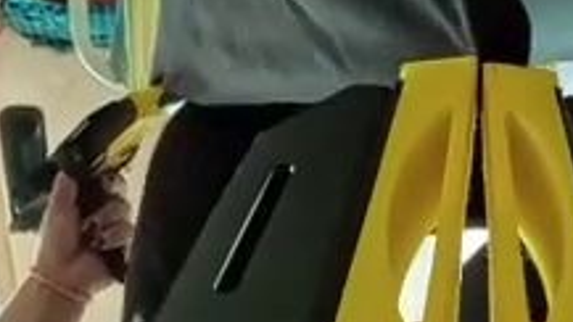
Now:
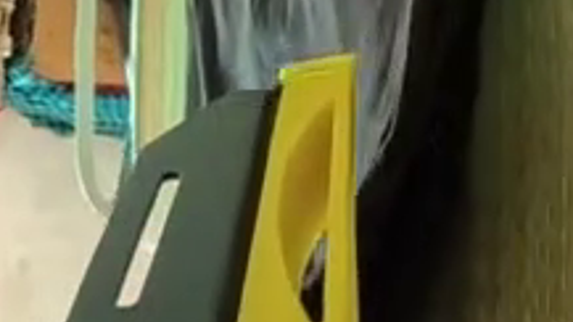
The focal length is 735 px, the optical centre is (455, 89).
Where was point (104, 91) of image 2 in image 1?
[97, 1]
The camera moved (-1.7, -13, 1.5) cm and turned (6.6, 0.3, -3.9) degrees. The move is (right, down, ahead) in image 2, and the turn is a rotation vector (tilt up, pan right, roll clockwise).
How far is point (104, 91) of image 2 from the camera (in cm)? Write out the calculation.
In image 1: (97, 1)
Lens distortion: too large to triangulate
Depth ≈ 233.4 cm
